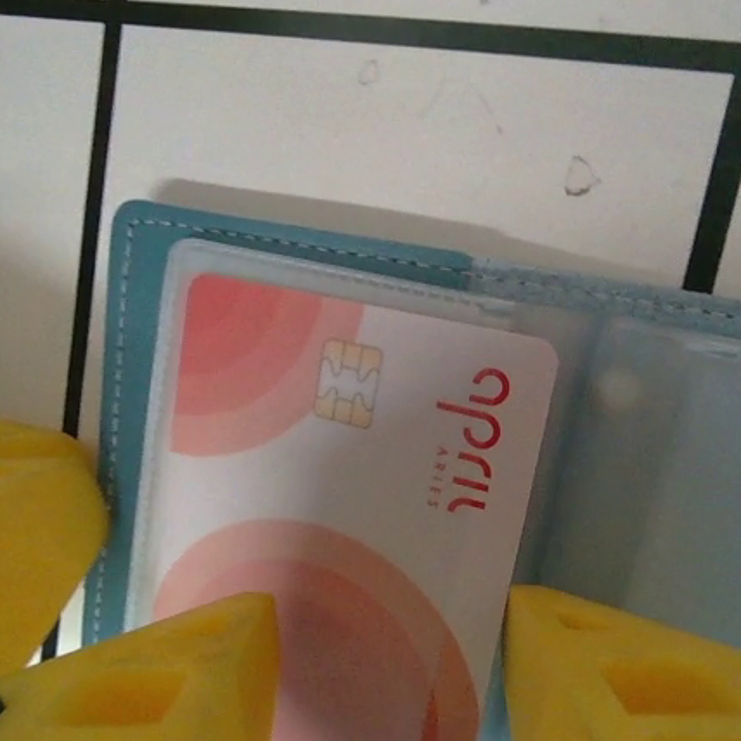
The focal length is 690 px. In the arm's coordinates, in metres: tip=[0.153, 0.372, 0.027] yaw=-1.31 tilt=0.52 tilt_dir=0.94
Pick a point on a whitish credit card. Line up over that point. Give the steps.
Whitish credit card: at (354, 473)
Where the gripper would land: (389, 624)
Offset right in the image ≈ -0.005 m
Offset up in the image ≈ 0.021 m
Image right, in the arm's axes = (cos(yaw), sin(yaw)) = (cos(-1.31), sin(-1.31)) = (0.258, -0.966)
Image up, in the arm's axes = (-sin(yaw), cos(yaw)) = (0.966, 0.258)
Move = offset right × image right + offset up × image up = -0.005 × (0.258, -0.966) + 0.021 × (0.966, 0.258) = (0.019, 0.010) m
Goal = tip + move = (0.153, 0.372) + (0.019, 0.010) = (0.172, 0.382) m
Distance to move = √(0.019² + 0.010²) = 0.021 m
Lined up already (within 0.02 m)? 0.021 ≥ 0.02, so no
